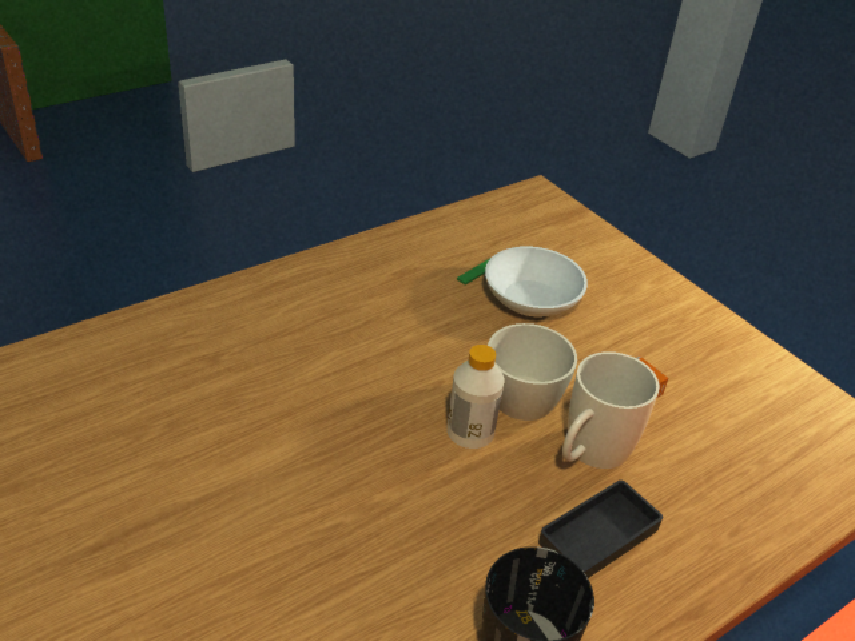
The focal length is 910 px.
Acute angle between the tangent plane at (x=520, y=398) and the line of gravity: 10 deg
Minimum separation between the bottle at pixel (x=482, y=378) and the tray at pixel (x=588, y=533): 5.4 inches
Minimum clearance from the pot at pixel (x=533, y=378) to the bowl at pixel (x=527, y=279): 3.2 inches
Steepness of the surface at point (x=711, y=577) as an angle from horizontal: 0 deg
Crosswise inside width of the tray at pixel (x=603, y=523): 2.3 inches
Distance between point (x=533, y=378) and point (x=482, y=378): 6.8 inches
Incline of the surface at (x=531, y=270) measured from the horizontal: 45 deg
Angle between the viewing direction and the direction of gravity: 50 deg
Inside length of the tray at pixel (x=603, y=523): 4.8 inches
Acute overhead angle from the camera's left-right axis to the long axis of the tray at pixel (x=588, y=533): 37 deg
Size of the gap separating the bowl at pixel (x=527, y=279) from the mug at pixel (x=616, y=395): 6.5 inches
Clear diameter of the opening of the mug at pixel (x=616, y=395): 3.4 inches
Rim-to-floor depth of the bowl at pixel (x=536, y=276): 1.5 inches
